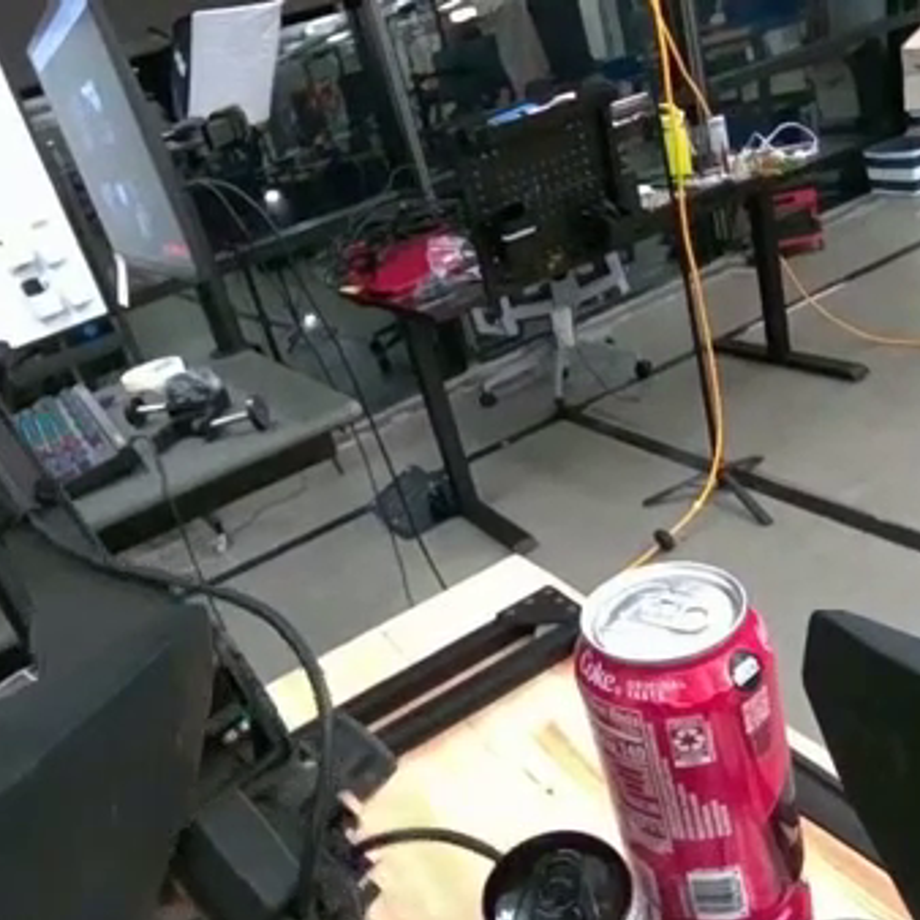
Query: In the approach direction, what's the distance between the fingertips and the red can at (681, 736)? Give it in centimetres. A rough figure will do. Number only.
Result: 13
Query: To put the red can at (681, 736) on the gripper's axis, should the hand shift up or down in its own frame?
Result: down
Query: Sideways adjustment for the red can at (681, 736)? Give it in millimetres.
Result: right 61
